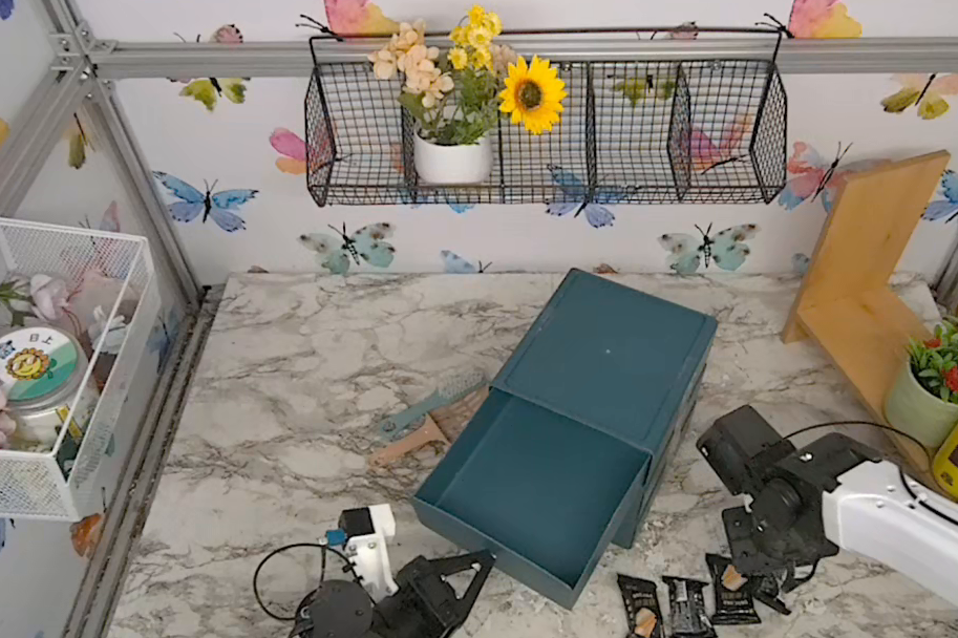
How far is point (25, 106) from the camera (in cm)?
87.7
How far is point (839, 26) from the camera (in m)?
0.949
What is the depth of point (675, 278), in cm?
124.4
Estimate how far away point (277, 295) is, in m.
1.228
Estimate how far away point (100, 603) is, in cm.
94.8
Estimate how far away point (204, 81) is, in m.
0.997
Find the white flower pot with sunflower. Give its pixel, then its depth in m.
(468, 80), 0.875 m
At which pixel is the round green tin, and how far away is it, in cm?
(41, 366), 66.6 cm
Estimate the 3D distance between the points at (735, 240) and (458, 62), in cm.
55.9
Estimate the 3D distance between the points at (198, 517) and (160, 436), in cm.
17.7
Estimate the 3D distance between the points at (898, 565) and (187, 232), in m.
1.045
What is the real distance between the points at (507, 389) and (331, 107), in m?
0.439
